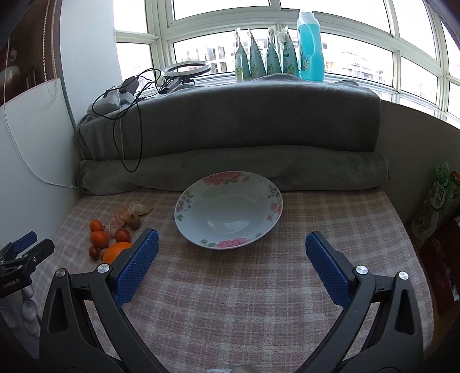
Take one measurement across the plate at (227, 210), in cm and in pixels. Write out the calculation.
Physical span ≈ 17.5 cm
Edge pixels: (175, 217), (282, 202)
Span in pixels = √((282 − 175)² + (217 − 202)²) = 108 px
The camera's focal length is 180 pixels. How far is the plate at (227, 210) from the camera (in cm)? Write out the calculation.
Distance from the camera = focal length × physical span / span in pixels = 180 × 17.5 / 108 = 29.2 cm
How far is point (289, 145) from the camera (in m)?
0.331
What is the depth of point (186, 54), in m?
0.893
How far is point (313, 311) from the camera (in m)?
0.152
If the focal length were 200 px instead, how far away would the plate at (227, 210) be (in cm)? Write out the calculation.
Distance from the camera = focal length × physical span / span in pixels = 200 × 17.5 / 108 = 32.4 cm
